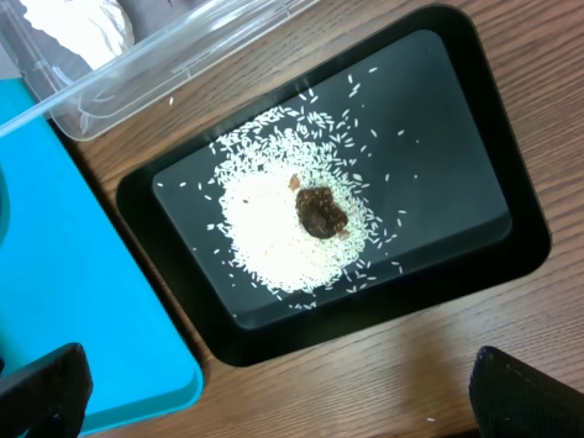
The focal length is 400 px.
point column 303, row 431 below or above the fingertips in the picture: Below.
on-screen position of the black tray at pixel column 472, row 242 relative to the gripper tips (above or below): Above.
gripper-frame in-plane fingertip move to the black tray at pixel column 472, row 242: Right: 14.8 cm and down: 7.2 cm.
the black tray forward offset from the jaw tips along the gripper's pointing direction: 20.2 cm.
